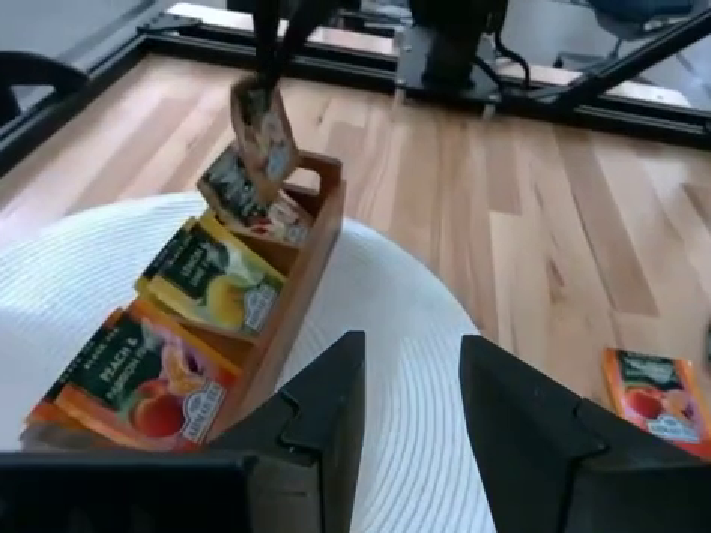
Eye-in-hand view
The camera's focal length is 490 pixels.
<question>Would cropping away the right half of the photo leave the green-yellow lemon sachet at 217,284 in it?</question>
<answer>yes</answer>
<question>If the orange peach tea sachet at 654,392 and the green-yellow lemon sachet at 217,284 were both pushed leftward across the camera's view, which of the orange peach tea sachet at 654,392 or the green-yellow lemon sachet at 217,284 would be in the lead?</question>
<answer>the green-yellow lemon sachet</answer>
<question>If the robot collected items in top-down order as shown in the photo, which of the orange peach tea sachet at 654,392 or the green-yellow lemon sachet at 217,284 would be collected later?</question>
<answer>the orange peach tea sachet</answer>
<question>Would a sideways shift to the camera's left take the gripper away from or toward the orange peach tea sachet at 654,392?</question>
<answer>away from</answer>
